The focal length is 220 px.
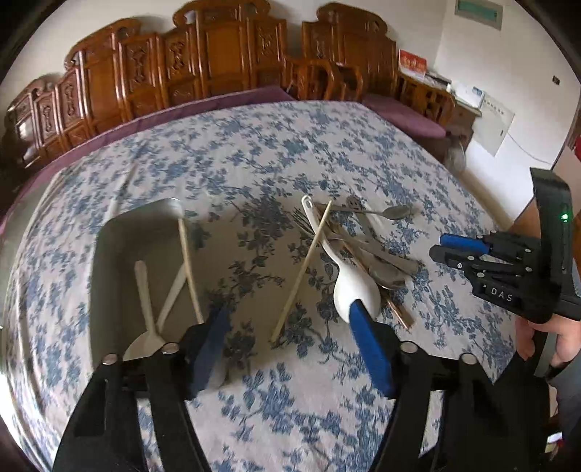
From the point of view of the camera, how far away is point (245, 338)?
20.0 cm

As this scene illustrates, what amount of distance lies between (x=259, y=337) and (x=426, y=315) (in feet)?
0.622

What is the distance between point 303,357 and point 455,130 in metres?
1.729

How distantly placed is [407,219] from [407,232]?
0.030m

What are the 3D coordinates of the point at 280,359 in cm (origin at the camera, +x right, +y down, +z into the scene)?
(-0.9, 10.5, 19.0)

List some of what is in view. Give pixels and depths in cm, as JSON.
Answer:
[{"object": "loose chopstick", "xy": [301, 272], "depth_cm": 24.3}, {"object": "grey metal tray", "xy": [109, 232], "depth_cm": 20.9}, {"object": "white ladle spoon", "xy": [354, 291], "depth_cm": 21.0}, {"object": "cream spoon", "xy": [145, 309], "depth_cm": 19.2}]

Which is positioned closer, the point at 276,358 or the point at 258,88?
the point at 276,358

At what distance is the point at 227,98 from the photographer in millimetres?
887

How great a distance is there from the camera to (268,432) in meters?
0.147

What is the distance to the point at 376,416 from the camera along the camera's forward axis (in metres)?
0.156

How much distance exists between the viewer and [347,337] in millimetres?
205

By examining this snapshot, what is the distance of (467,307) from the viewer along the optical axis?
22.4 centimetres

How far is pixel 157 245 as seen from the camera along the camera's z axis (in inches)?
9.81

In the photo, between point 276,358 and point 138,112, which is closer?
point 276,358

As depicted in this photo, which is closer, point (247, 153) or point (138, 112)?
point (247, 153)

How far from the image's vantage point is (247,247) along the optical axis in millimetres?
262

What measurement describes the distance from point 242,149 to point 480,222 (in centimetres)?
49.7

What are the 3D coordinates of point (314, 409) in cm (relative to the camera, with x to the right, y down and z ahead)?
(2.2, 14.6, 16.2)
